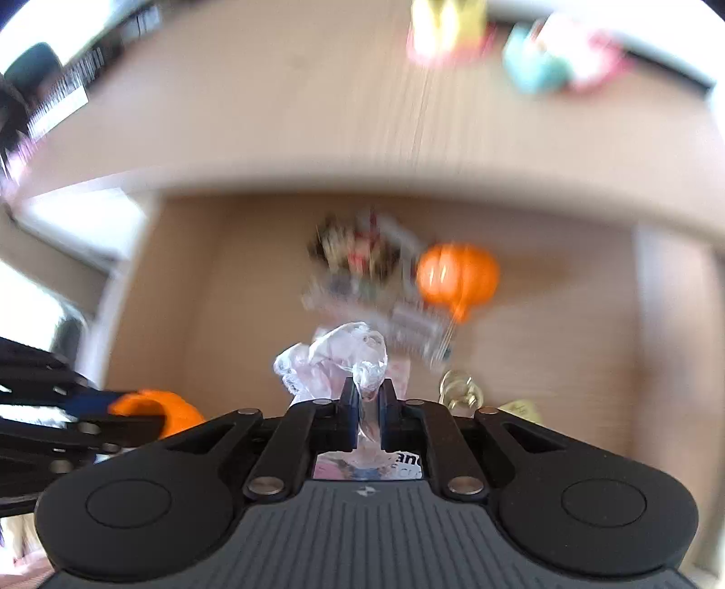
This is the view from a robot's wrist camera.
the whole round orange pumpkin at column 458, row 276 width (real):
0.058 m
more remote of the whole round orange pumpkin at column 458, row 276 and the small dark-haired figurine at column 351, row 249:
the small dark-haired figurine
the counter at column 317, row 113 depth (from camera):
0.161 m
